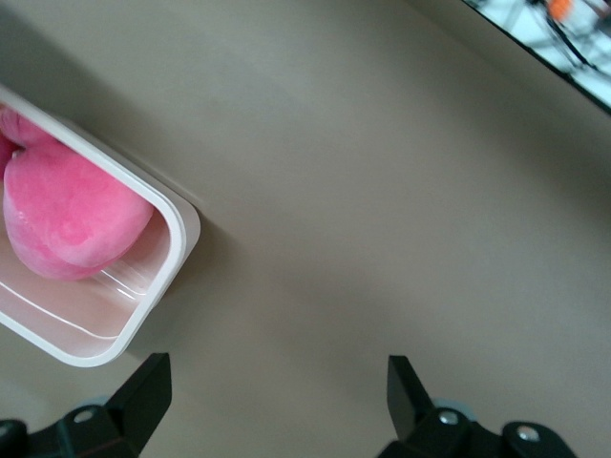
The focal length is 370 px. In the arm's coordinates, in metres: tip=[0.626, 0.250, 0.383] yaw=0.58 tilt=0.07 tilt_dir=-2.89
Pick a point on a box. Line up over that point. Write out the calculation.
Box: at (83, 322)
Spot straight below the gripper: (315, 246)
Error right in the image ≈ -0.306 m
Error up in the image ≈ -0.088 m
Image right, in the arm's axes = (cos(yaw), sin(yaw)) = (cos(0.58), sin(0.58)) = (0.836, 0.548)
Image up, in the arm's axes = (-sin(yaw), cos(yaw)) = (-0.548, 0.836)
Move = error right · image right + error up · image up = -0.306 · (0.836, 0.548) + (-0.088) · (-0.548, 0.836) = (-0.208, -0.241) m
Goal = tip + move = (0.626, 0.250) + (-0.208, -0.241) = (0.418, 0.009) m
Distance to move = √((-0.208)² + (-0.241)²) = 0.318 m
Lined up before the move (within 0.02 m)? 0.318 ≥ 0.02, so no
